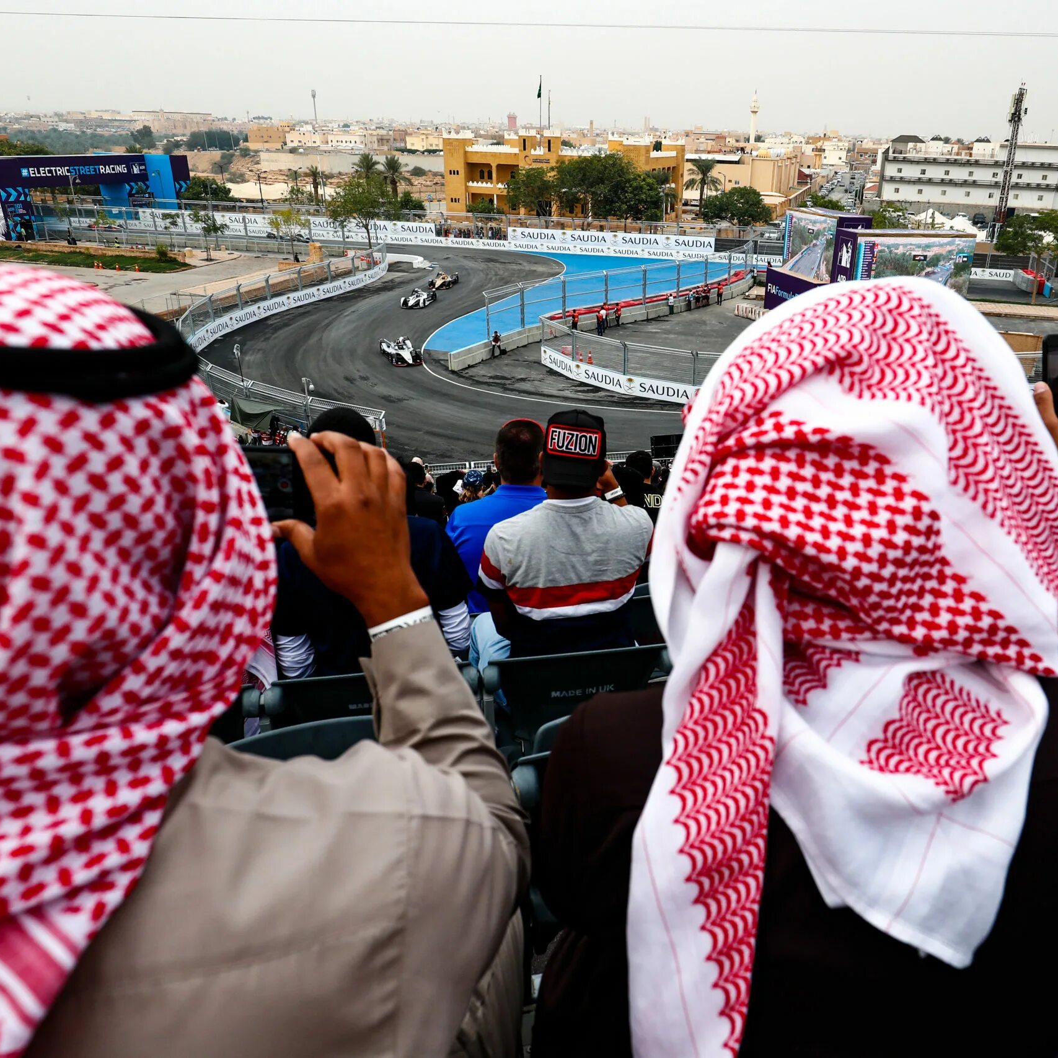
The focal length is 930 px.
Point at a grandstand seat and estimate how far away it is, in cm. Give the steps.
Location: (321, 696)
Edges: (242, 709), (477, 678)
Apparent size = √((477 - 242)² + (709 - 678)²) = 237 px
Real size ≈ 50.0 cm
Depth = focal length × real size / apparent size = 930 × 50.0 / 237 = 196.2 cm
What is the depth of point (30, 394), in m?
1.54
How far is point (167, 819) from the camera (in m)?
1.57
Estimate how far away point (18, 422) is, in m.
1.54
